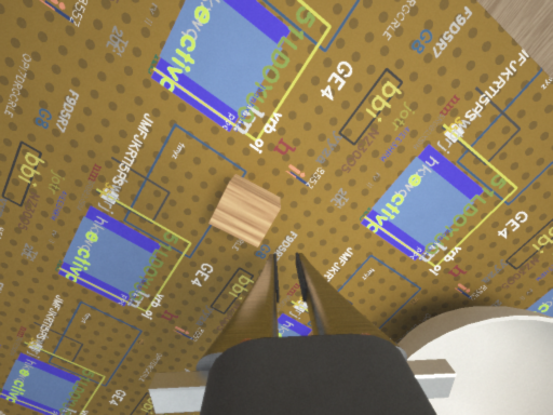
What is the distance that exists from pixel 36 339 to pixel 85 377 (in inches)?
2.19

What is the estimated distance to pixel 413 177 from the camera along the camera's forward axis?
0.554 feet

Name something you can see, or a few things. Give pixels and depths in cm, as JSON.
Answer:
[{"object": "block", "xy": [245, 211], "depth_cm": 15.1}, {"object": "bowl", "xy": [489, 359], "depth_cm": 21.7}]

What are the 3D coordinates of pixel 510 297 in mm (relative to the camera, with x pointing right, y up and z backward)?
(192, -74, -201)

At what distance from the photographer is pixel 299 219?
0.18 m

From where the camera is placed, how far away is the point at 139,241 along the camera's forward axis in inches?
7.22

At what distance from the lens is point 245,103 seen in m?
0.15

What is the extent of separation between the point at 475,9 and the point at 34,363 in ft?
1.40

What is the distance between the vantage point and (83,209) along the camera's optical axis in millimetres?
175

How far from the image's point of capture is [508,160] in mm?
165

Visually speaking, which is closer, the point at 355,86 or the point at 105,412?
the point at 355,86

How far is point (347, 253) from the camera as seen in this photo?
18.7 centimetres

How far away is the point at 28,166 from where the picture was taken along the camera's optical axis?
16.5 cm

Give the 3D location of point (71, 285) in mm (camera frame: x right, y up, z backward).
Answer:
(-163, -62, -196)

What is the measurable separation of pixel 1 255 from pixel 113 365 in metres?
0.13

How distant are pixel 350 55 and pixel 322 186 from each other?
80mm

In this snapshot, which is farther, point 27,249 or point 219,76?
point 27,249

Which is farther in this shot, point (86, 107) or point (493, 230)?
point (493, 230)
